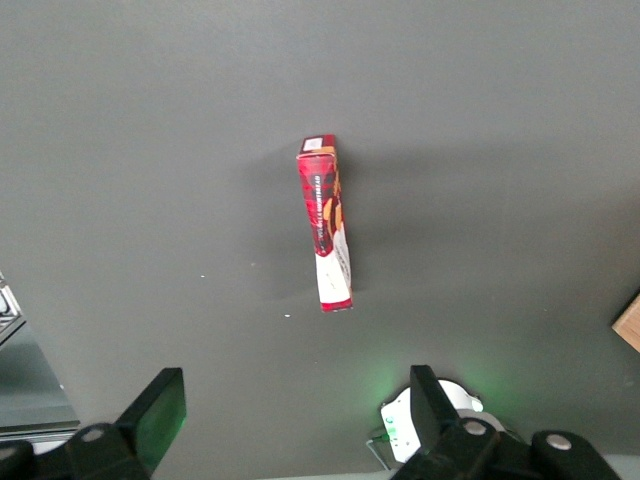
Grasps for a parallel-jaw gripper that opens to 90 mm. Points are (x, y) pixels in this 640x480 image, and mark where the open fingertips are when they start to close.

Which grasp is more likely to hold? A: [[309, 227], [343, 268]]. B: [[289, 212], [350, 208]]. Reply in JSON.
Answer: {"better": "B", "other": "finger_hits_object"}

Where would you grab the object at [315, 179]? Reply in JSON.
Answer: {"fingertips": [[297, 235], [347, 230]]}

